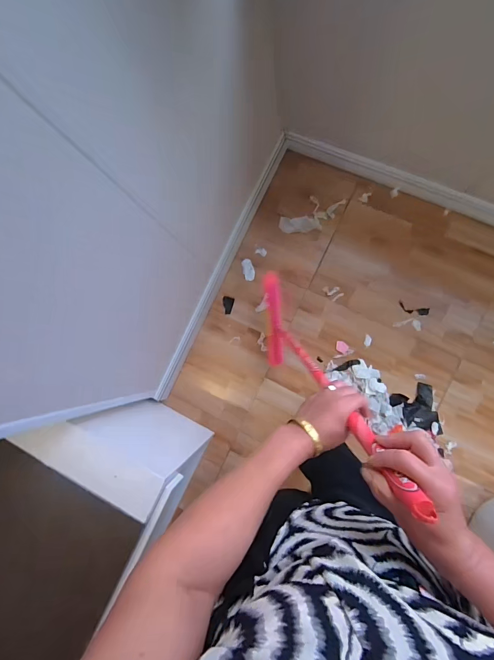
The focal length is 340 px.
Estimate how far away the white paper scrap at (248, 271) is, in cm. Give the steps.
Edges: (246, 258), (250, 281)
Actual span ≈ 9.2 cm
Apparent span = sqrt((250 - 246)^2 + (281 - 258)^2) = 23 px
Depth = focal length * actual span / apparent span = 340 * 9.2 / 23 = 136.0 cm
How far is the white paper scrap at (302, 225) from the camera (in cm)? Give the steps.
Edges: (278, 225), (320, 224)
Actual span ≈ 16.5 cm
Apparent span = sqrt((320 - 278)^2 + (225 - 224)^2) = 42 px
Depth = focal length * actual span / apparent span = 340 * 16.5 / 42 = 133.6 cm
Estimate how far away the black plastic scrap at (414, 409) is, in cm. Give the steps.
Edges: (420, 381), (433, 436)
Actual span ≈ 19.7 cm
Apparent span = sqrt((433 - 420)^2 + (436 - 381)^2) = 57 px
Depth = focal length * actual span / apparent span = 340 * 19.7 / 57 = 117.5 cm
